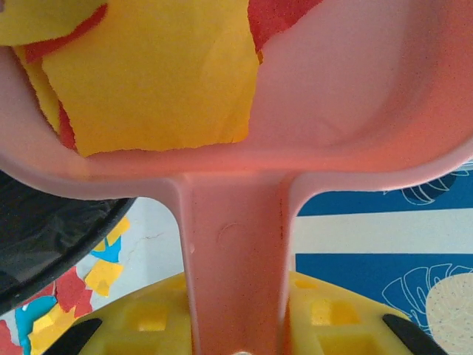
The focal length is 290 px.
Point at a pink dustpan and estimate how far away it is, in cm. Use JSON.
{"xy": [363, 105], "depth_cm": 8.9}
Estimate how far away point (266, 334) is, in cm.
7.0
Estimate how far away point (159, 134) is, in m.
0.089
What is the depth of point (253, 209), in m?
0.064
